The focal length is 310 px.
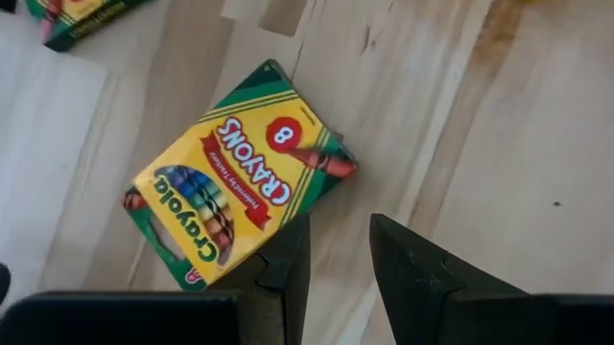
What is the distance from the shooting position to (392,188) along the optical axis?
0.513 ft

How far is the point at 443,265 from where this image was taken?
66mm

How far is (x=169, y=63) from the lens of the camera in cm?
17.2

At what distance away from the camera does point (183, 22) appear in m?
0.172

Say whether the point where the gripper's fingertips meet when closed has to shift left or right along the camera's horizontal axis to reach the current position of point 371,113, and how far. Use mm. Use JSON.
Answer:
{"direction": "right", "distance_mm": 22}

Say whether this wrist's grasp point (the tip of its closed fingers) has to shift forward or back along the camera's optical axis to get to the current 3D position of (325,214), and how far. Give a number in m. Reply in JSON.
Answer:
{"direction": "forward", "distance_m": 0.051}

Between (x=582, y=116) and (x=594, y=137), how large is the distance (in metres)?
0.011

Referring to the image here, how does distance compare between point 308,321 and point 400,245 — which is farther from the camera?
point 308,321

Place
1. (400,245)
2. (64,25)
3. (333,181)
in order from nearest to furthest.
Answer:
(400,245) < (333,181) < (64,25)

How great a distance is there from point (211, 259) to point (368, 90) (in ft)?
0.382

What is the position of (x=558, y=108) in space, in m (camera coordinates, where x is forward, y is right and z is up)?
(0.147, 0.119, 0.032)

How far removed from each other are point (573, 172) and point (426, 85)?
80 millimetres

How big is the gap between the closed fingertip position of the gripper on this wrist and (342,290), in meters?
0.064

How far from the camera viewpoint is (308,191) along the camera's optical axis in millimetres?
150

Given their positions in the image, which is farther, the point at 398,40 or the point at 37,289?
the point at 37,289

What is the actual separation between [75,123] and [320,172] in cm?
14.8

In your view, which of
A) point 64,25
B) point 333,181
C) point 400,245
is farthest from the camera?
point 64,25

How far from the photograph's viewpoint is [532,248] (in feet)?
0.484

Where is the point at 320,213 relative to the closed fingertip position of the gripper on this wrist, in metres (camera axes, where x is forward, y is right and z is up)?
(0.051, -0.004, -0.001)

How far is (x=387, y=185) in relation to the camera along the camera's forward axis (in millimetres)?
157

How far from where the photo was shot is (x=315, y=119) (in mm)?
150

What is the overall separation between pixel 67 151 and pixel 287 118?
5.28 inches

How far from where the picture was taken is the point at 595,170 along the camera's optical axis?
144 millimetres

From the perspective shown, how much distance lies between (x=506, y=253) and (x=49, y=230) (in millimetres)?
250

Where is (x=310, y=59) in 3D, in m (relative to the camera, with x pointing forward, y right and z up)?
(0.162, 0.001, 0.060)

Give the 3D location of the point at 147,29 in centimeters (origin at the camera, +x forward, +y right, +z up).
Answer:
(17.4, -9.2, 8.3)
